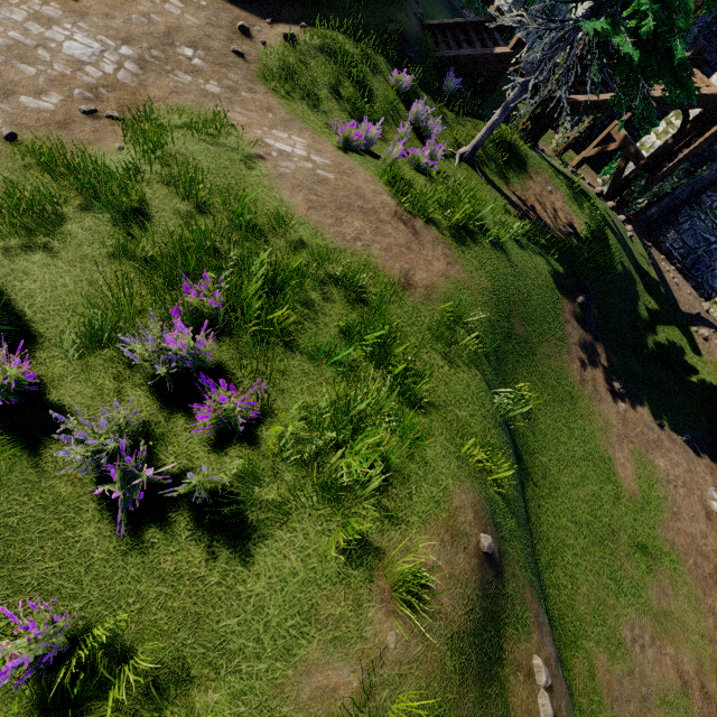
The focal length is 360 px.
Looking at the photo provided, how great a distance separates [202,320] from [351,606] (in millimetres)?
3136

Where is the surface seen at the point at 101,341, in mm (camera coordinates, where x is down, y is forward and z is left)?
(-184, 3801, 2726)

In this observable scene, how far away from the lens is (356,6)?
10195 millimetres

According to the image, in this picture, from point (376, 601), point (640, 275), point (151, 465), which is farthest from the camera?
point (640, 275)

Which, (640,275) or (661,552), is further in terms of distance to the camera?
(640,275)

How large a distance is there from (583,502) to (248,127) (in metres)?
9.77

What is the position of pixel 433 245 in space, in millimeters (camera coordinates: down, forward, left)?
(-2169, 6906, -1435)

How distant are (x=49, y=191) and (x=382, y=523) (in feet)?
18.3

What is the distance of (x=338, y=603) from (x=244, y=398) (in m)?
1.99

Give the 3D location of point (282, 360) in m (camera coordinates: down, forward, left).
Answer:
(0.02, 3.87, 0.82)

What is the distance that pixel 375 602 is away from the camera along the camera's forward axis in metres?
3.04

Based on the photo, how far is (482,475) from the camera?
455cm

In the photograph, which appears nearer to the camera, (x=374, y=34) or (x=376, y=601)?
(x=376, y=601)

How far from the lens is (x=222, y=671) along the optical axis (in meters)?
2.70

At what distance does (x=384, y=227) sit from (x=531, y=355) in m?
4.22

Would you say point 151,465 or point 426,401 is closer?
point 151,465

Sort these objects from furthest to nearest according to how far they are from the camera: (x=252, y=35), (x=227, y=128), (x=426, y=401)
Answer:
(x=252, y=35), (x=227, y=128), (x=426, y=401)

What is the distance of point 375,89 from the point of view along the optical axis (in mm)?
9633

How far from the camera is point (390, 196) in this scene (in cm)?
717

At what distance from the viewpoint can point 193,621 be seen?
2.83m

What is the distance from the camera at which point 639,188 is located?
14141 mm

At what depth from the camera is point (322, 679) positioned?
2740mm

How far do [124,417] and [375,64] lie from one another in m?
11.2
